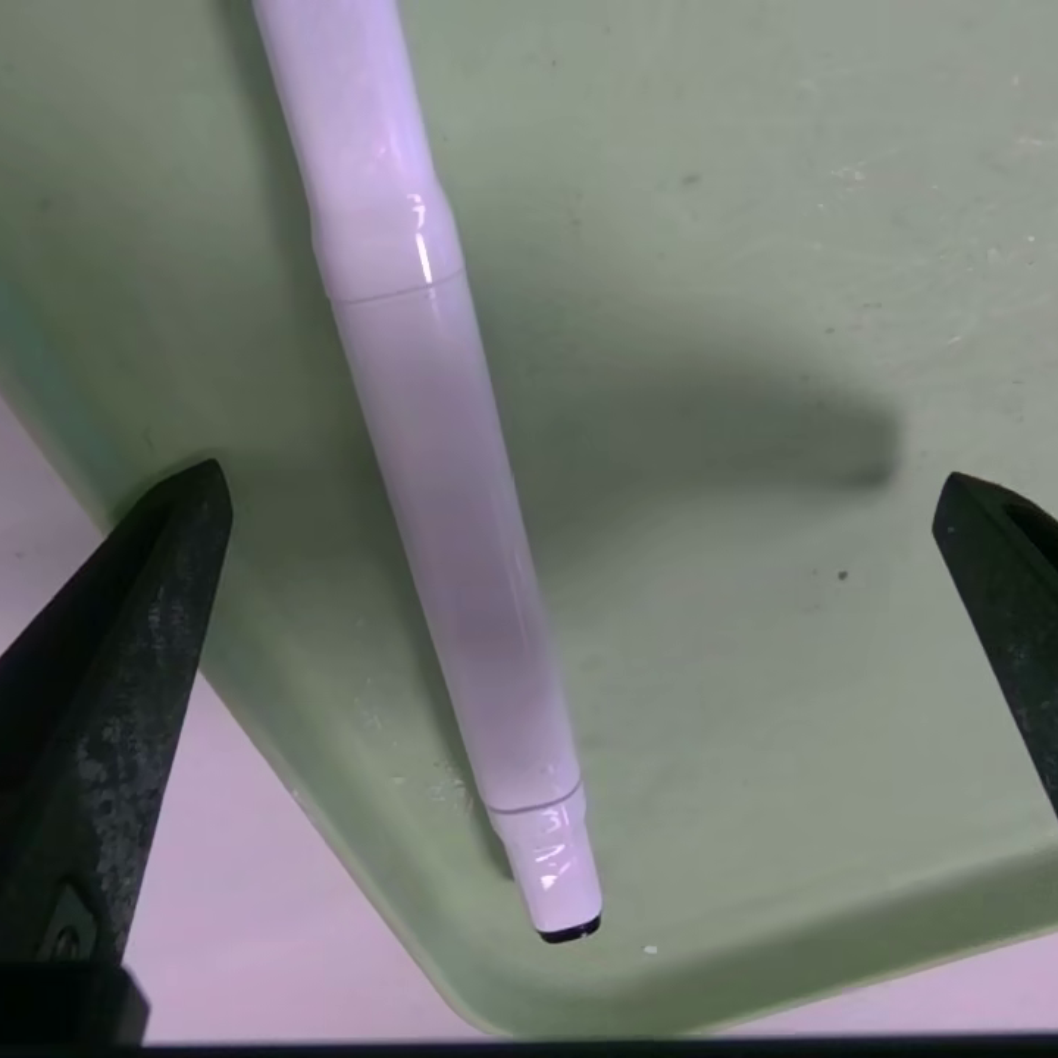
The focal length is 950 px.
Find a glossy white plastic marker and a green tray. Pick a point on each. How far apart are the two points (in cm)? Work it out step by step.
Glossy white plastic marker: at (385, 232), depth: about 10.7 cm
Green tray: at (895, 244), depth: about 11.8 cm
Offset across the image: about 6.2 cm
Depth offset = 11.8 - 10.7 = 1.1 cm
Straight-line distance = sqrt(offset across the image^2 + depth offset^2) = sqrt(6.2^2 + 1.1^2) = 6.3 cm
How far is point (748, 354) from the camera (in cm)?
12.5
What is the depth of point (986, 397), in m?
0.130
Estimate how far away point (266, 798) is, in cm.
16.3
